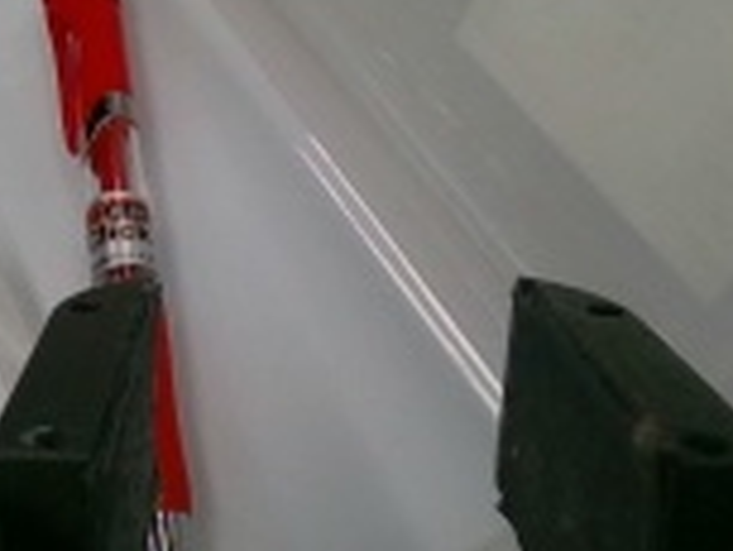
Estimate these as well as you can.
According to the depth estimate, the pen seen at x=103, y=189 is 18 centimetres from the camera.
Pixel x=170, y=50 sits 21 centimetres from the camera.
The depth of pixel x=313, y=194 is 19 centimetres.
